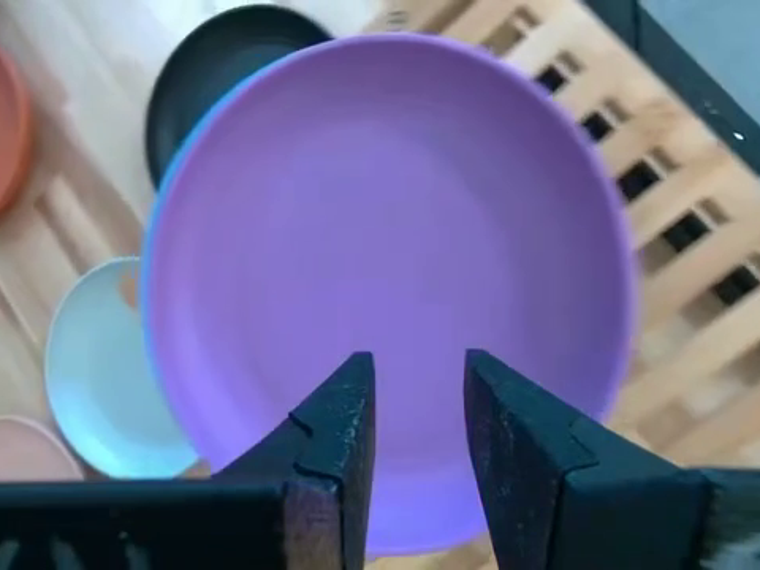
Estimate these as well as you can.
Pointing the fingers straight at the black plate located at (252, 34) calls for a shift of 0.110 meters to the left and 0.102 meters up.
Pointing the fingers straight at the magenta plate located at (388, 222) calls for a shift of 0.004 meters to the left and 0.002 meters up.
Moving straight along its axis, the tool tip reaches the level of the black plate located at (252, 34) after 0.373 meters.
Only counting the approach direction, the magenta plate located at (388, 222) is forward of the fingertip plane by 0.126 meters.
